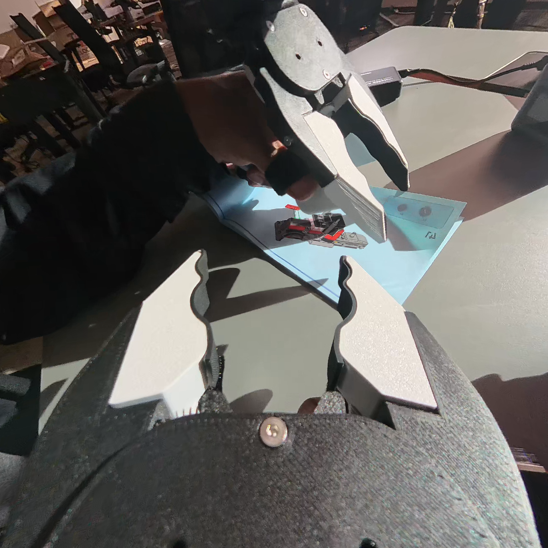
Query: Find the depth of pixel column 286, row 281. Answer in a sentence.
Result: The camera is 202mm from pixel column 286, row 281.
Query: What distance is there between pixel column 324, row 76 and pixel column 451, row 210? Tell me briefly.
Result: ~154mm
Query: Which is closer to where the photo was taken from, pixel column 451, row 210 or pixel column 324, row 76? Answer in a sentence.
Result: It looks like pixel column 324, row 76 is nearer.
Query: distance from pixel column 260, row 278 to pixel column 71, row 118? Tell me briefly.
Result: Just about 4990mm.
